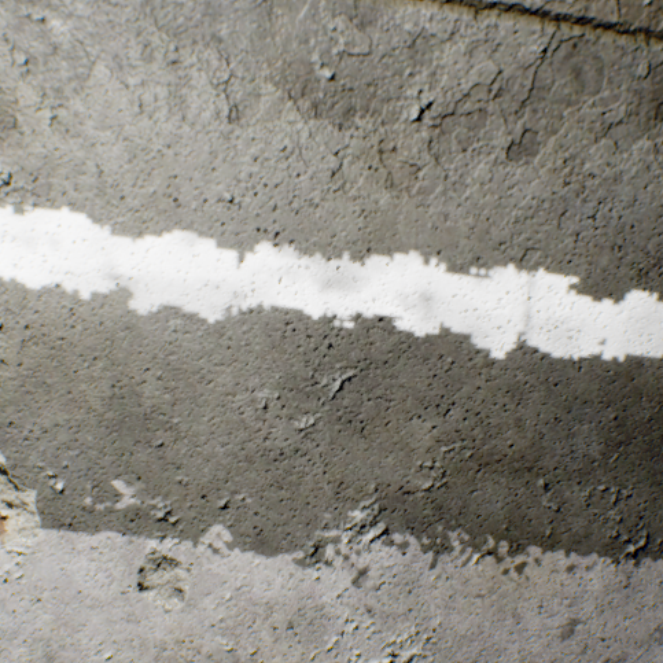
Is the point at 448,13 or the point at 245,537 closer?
the point at 448,13

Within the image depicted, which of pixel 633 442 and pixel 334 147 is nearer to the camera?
pixel 334 147

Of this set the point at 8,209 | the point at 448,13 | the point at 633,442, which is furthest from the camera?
the point at 633,442

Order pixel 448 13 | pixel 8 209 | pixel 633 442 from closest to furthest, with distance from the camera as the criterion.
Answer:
pixel 448 13
pixel 8 209
pixel 633 442

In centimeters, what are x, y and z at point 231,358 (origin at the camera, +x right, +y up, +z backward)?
(-18, -5, -81)

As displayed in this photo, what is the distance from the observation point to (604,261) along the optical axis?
31.6 inches

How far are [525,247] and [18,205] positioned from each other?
89 cm

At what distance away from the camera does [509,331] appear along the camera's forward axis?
81 centimetres

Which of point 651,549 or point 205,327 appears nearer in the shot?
point 205,327

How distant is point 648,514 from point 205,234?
1009 mm

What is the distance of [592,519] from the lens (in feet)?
2.78

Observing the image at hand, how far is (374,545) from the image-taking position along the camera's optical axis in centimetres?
83

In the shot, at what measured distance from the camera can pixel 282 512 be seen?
0.82 m

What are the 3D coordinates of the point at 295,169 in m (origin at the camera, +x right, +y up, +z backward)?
(-0.06, 0.27, -0.77)

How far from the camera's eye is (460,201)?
774mm

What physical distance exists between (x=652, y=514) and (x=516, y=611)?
33cm

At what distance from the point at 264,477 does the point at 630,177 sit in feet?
2.76

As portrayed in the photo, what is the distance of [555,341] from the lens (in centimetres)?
82

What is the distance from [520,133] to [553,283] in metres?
0.26

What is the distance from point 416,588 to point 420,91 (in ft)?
2.95

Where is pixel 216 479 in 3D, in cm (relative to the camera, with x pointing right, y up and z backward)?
(-22, -29, -82)

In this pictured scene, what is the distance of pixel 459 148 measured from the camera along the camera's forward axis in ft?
2.51

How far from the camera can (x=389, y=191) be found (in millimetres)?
774
